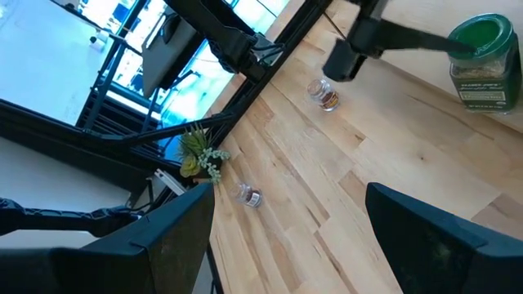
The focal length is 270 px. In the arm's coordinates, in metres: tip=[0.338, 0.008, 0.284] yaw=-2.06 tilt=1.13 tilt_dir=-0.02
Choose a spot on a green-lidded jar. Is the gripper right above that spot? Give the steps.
Green-lidded jar: at (485, 69)
Going straight down, the gripper lands at: (461, 271)
Gap right in the image ≈ 0.096 m
Gap up in the image ≈ 0.146 m
Image right, in the arm's axes = (cos(yaw), sin(yaw)) = (cos(-2.06), sin(-2.06)) = (-0.470, -0.883)
Image up, in the arm's axes = (-sin(yaw), cos(yaw)) = (0.883, -0.470)
Move = gap right * image right + gap up * image up = 0.096 * (-0.470, -0.883) + 0.146 * (0.883, -0.470) = (0.084, -0.153) m
Goal = tip + move = (0.338, 0.008) + (0.084, -0.153) = (0.422, -0.145) m
Length of the move = sqrt(0.084^2 + (-0.153)^2) = 0.175 m
Lined up (within 0.02 m)? 0.175 >= 0.02, so no
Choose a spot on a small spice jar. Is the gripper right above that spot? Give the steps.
Small spice jar: at (322, 93)
Going straight down, the gripper lands at: (461, 271)
Gap right in the image ≈ -0.106 m
Gap up in the image ≈ 0.305 m
Image right, in the arm's axes = (cos(yaw), sin(yaw)) = (cos(-2.06), sin(-2.06)) = (-0.470, -0.883)
Image up, in the arm's axes = (-sin(yaw), cos(yaw)) = (0.883, -0.470)
Move = gap right * image right + gap up * image up = -0.106 * (-0.470, -0.883) + 0.305 * (0.883, -0.470) = (0.319, -0.050) m
Goal = tip + move = (0.338, 0.008) + (0.319, -0.050) = (0.657, -0.042) m
Length of the move = sqrt(0.319^2 + (-0.050)^2) = 0.323 m
Lined up (within 0.02 m)? 0.323 >= 0.02, so no
